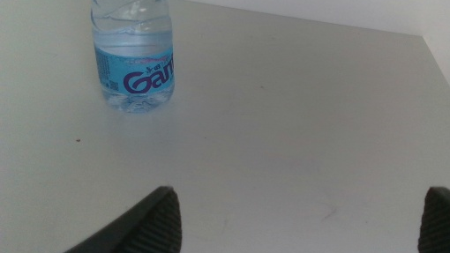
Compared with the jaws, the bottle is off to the left.
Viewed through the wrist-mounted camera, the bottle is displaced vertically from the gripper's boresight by 0.02 m up.
